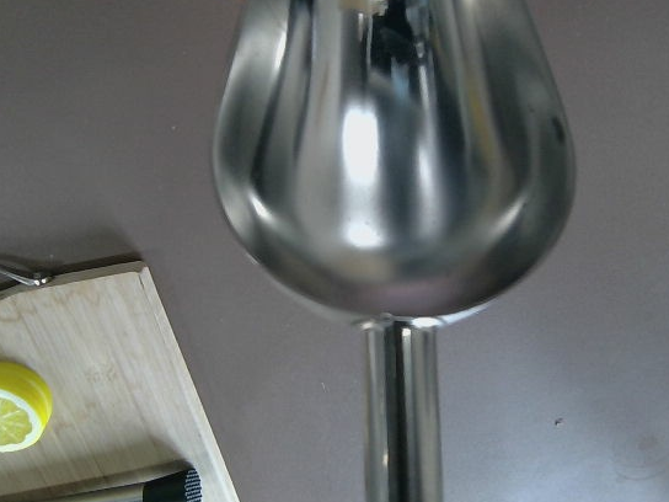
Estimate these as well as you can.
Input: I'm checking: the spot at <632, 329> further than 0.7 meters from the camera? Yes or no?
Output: no
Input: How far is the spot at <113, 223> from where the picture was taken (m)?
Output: 0.363
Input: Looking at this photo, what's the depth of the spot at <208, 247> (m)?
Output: 0.372
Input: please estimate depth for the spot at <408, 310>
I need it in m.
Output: 0.101
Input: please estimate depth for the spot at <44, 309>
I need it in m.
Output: 0.370
